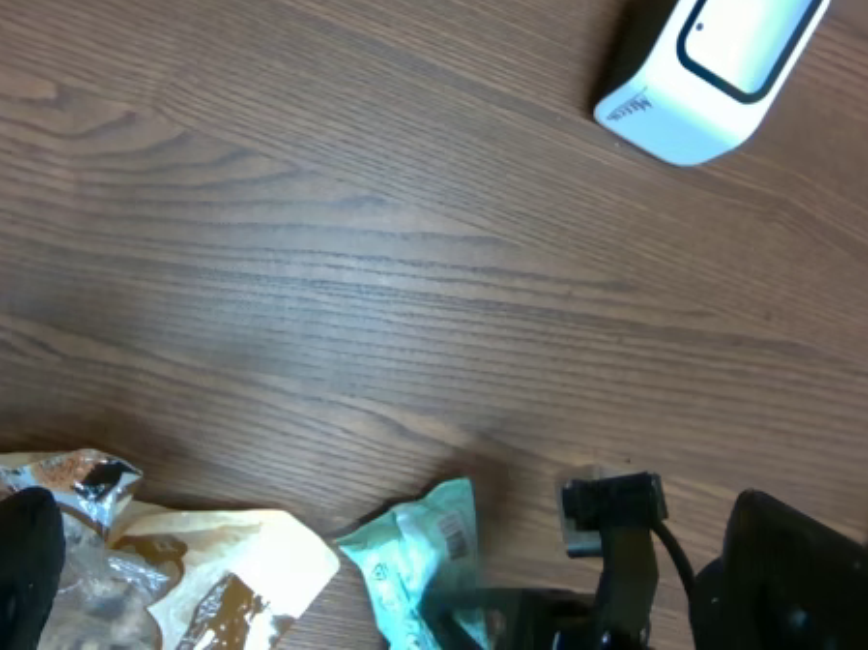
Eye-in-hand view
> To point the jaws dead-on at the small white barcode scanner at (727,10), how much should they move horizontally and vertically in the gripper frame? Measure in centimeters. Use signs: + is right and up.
(19.9, 6.6)
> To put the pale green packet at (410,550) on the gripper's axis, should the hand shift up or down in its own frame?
down
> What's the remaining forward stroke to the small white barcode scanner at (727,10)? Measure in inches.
13.0
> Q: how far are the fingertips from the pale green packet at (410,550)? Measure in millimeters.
277
